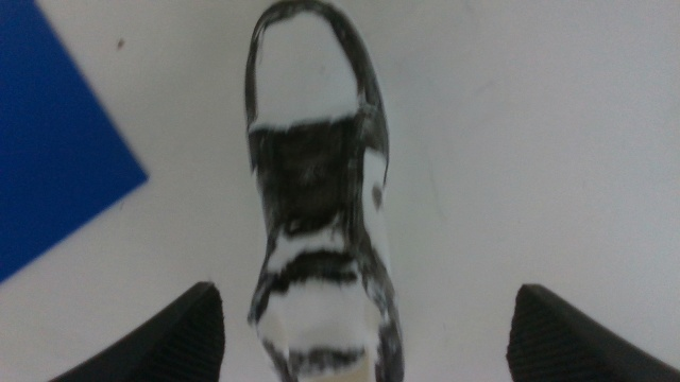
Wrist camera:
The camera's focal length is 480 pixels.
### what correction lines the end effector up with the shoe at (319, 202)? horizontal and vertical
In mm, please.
12 to the left, then 17 up

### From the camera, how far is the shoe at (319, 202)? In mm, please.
151

